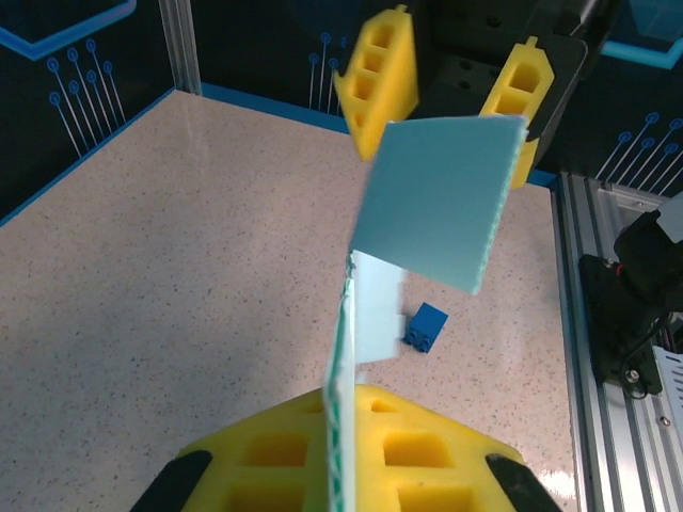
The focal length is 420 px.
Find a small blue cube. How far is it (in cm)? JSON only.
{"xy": [425, 325], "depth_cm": 45.0}
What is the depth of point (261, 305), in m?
0.482
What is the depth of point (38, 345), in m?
0.418
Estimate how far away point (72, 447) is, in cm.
36.0
